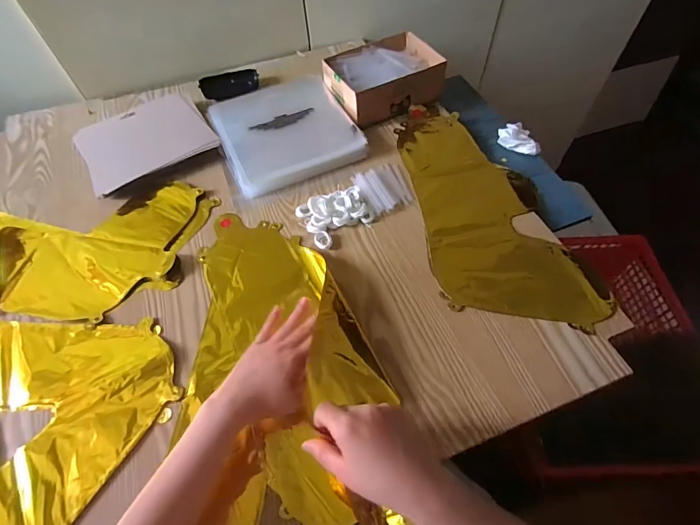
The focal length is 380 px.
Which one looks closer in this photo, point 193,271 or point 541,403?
point 541,403

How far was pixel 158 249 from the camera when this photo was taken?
0.547 m

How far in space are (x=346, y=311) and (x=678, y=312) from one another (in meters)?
0.761

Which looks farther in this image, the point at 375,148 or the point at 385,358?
the point at 375,148

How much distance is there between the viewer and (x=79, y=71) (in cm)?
72.6

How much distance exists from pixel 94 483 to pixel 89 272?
0.892 ft

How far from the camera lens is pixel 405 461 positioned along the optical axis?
309 millimetres

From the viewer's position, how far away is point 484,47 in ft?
3.198

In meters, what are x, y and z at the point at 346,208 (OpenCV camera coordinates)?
(-0.005, -0.078, 0.555)

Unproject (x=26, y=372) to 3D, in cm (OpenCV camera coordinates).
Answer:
(-39.2, 13.4, 46.3)

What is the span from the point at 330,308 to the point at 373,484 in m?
0.184

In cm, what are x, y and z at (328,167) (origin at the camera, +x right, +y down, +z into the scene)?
(-3.4, -15.5, 62.2)

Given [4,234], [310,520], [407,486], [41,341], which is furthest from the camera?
[4,234]

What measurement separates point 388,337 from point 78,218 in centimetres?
50.6

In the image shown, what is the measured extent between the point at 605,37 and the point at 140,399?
153.7 centimetres

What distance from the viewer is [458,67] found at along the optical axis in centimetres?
99.8

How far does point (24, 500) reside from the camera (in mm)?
387

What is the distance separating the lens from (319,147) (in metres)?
0.635

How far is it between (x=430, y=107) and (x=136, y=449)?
686mm

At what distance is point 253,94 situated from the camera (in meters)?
0.713

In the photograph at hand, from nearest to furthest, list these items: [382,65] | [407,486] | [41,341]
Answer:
[407,486] → [41,341] → [382,65]

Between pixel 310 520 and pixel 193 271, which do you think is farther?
pixel 193 271

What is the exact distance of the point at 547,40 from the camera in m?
1.291
